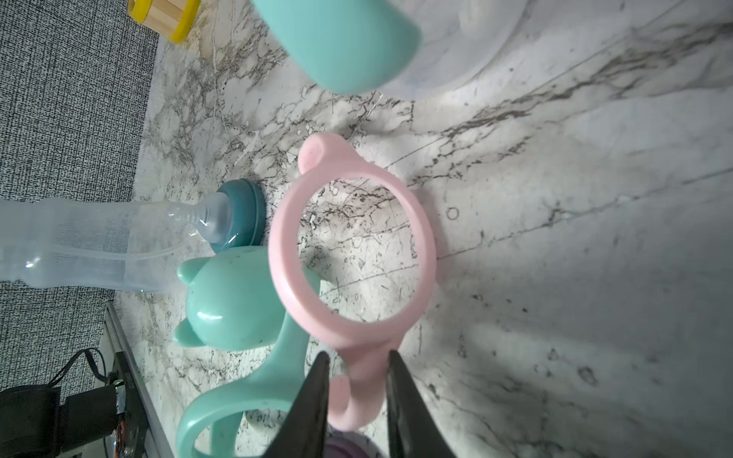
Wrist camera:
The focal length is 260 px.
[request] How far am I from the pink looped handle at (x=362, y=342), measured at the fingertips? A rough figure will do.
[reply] 2 cm
